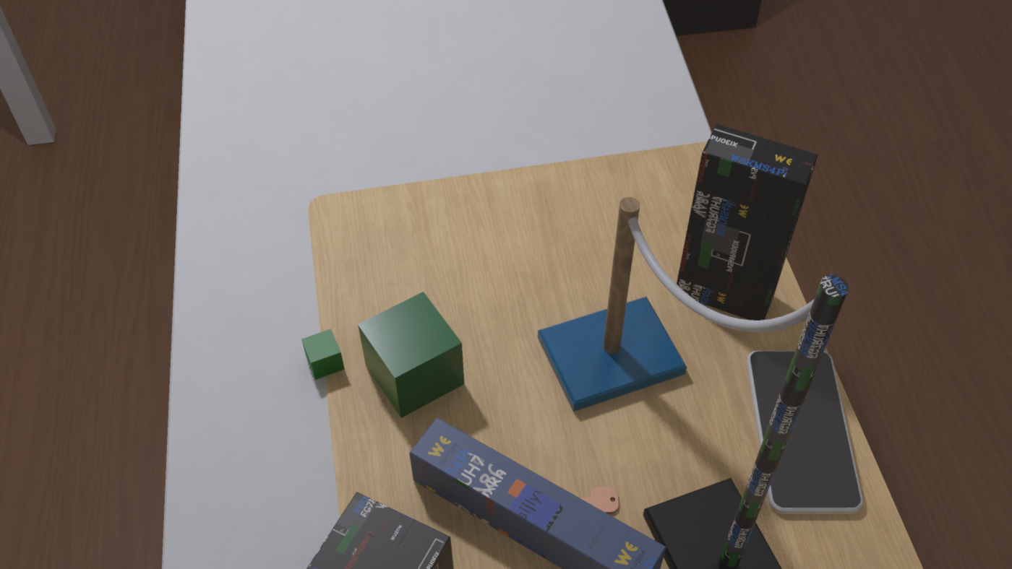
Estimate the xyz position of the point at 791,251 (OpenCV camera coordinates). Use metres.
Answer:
(0.534, -0.061, 2.063)

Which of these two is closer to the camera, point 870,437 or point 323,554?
point 323,554

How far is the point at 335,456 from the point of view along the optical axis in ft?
2.893

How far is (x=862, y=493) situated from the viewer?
86.0 cm

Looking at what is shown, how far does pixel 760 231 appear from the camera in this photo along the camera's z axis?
34.39 inches

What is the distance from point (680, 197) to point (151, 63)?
5.511 feet

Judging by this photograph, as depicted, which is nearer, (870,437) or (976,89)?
(870,437)

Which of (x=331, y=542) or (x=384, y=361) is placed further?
(x=384, y=361)

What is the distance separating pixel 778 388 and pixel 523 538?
251mm

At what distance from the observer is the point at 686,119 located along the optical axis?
43.94 inches

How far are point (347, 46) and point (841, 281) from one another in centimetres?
76.9

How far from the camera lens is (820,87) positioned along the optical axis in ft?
7.660

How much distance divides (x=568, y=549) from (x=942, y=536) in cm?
113.7

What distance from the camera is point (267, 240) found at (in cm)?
102.1

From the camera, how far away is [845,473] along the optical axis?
0.862 m

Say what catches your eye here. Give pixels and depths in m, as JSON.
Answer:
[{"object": "block", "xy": [323, 354], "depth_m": 0.911}, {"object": "cube", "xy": [412, 354], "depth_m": 0.868}]

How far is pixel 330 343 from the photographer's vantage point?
0.917m

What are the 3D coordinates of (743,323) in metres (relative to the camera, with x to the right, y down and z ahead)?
(0.140, 0.023, 0.651)
